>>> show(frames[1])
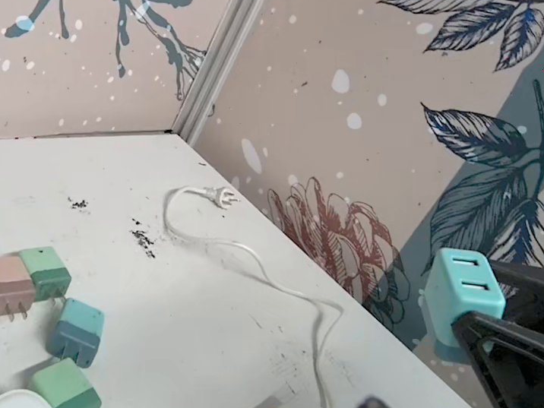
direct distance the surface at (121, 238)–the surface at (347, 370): 30.2 cm
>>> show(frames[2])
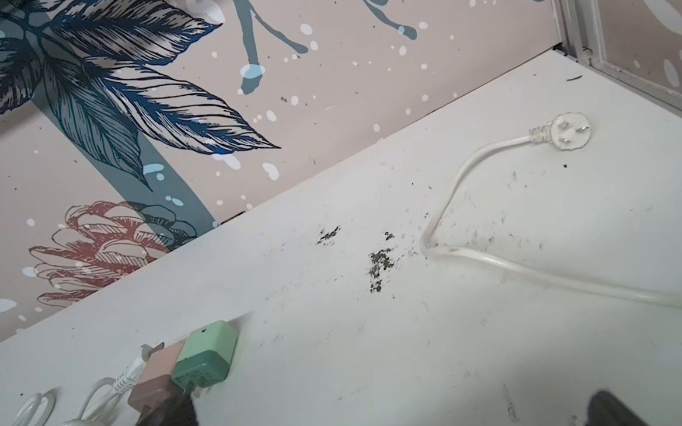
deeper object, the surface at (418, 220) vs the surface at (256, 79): the surface at (256, 79)
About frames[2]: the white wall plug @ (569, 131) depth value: 32.2 cm
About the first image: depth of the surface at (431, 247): 81.7 cm
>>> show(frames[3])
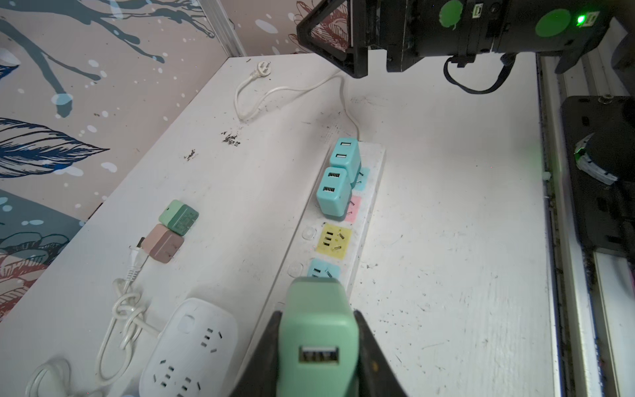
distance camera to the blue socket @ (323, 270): 24.0 cm
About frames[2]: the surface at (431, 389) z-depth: 25.4 cm
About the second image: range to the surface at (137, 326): 51.0 cm
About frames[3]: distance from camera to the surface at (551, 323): 19.5 cm
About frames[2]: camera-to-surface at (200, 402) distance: 36.1 cm
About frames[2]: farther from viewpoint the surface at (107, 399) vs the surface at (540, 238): the surface at (107, 399)
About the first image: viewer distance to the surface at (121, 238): 61.7 cm
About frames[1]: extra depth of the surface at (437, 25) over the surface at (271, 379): 17.2 cm
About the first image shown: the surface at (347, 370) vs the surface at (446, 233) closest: the surface at (347, 370)
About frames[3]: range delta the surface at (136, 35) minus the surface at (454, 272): 26.1 cm
